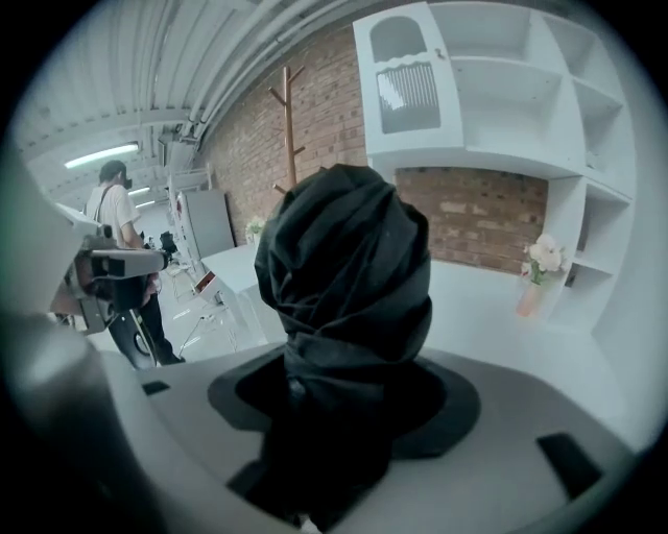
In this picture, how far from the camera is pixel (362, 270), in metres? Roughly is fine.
Around 0.06 m
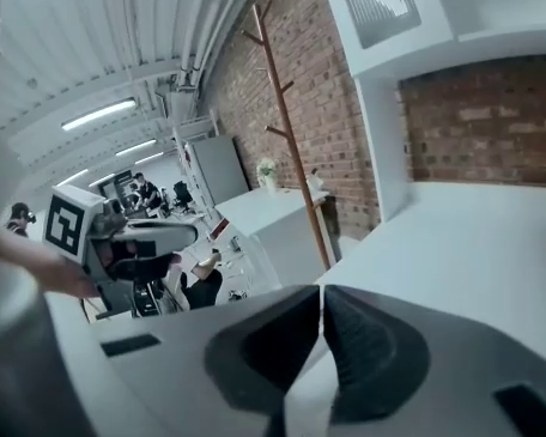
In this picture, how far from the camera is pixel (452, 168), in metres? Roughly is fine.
Around 0.47 m
